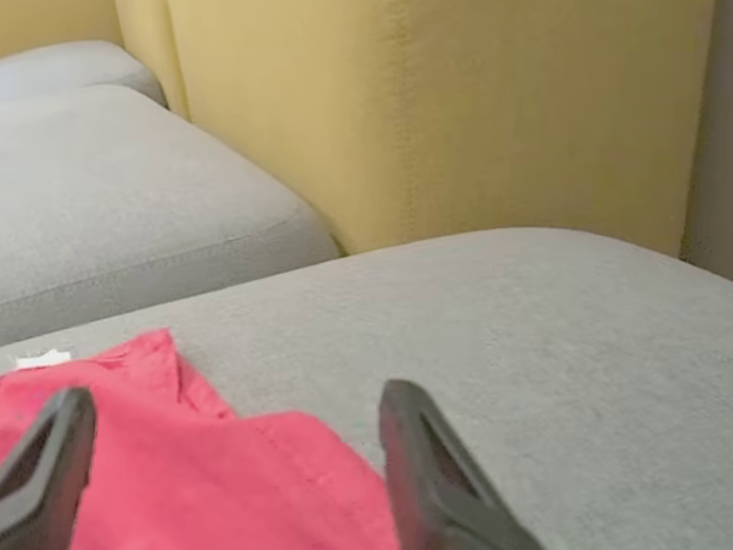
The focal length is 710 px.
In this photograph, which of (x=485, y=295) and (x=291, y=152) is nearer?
(x=485, y=295)

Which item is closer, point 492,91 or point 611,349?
point 611,349

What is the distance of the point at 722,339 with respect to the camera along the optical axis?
0.349 meters

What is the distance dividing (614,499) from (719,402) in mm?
78

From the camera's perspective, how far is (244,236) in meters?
0.640

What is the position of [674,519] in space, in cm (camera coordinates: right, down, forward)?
(9.8, 7.9, 24.1)

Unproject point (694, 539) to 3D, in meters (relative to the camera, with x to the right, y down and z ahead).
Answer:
(0.101, 0.082, 0.233)

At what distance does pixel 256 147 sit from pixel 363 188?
1.190 feet

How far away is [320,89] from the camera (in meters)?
0.691

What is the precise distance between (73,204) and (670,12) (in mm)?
534

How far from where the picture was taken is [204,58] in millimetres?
1217

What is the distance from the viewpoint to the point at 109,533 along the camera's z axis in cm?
22.4

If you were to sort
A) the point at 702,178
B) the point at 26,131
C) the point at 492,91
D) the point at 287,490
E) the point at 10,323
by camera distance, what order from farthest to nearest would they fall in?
the point at 26,131
the point at 702,178
the point at 492,91
the point at 10,323
the point at 287,490

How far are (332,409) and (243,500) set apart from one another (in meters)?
0.076

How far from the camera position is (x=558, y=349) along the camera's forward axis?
0.340 m

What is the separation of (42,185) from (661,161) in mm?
595

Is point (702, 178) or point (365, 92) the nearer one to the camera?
point (365, 92)

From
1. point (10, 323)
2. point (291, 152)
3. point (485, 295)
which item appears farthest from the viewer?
point (291, 152)

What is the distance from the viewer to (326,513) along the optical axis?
8.63 inches

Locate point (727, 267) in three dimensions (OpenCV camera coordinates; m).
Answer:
(0.325, -0.003, 0.720)

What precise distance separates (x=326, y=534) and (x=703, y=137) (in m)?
0.616

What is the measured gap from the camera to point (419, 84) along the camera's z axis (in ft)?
1.919

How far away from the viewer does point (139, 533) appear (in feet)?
0.729
